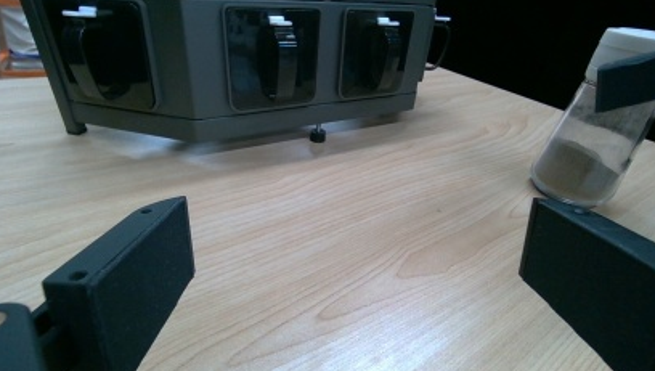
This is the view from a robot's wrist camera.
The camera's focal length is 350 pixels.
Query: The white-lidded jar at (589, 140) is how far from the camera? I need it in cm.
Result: 29.1 cm.
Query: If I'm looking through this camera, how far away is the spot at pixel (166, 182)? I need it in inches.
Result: 11.4 in.
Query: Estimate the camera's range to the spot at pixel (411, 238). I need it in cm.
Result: 25.7 cm.
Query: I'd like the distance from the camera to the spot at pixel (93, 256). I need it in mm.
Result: 65 mm.
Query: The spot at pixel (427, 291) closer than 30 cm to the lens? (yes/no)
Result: Yes.
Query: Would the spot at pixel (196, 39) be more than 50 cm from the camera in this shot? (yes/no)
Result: No.
